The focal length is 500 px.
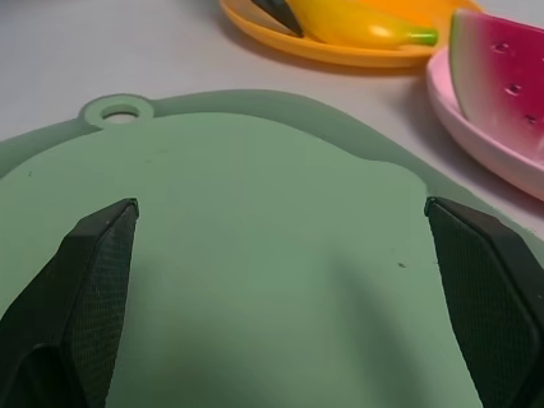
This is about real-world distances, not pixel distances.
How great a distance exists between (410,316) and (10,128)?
20.2 cm

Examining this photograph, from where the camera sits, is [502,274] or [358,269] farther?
[358,269]

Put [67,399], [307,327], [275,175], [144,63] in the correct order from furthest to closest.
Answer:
[144,63] > [275,175] > [307,327] > [67,399]

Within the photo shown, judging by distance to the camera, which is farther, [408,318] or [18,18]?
[18,18]

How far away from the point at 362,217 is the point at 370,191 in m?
0.02

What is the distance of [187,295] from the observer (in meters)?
0.17

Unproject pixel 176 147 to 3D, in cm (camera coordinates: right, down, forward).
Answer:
(-4.4, -2.6, 23.0)

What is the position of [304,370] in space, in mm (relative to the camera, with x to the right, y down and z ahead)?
(9, 49, 150)

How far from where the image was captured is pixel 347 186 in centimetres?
22.0

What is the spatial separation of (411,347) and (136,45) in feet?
0.86

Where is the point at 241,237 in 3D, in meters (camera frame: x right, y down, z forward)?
(-0.011, 0.013, 0.190)

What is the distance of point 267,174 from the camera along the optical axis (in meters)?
0.22

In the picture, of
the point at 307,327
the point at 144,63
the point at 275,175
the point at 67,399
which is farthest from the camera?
the point at 144,63

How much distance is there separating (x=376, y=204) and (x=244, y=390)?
0.10 meters

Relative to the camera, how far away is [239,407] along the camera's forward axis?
0.14 m

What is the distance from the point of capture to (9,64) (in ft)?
0.95

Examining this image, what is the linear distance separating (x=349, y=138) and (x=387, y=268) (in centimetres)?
9.1

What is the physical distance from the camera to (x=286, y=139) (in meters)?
0.24

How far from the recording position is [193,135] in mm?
239

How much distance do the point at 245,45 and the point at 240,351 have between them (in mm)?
244

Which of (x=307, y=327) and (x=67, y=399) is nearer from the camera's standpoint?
(x=67, y=399)

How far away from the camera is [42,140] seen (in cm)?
23.1

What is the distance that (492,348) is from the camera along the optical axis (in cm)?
9.6
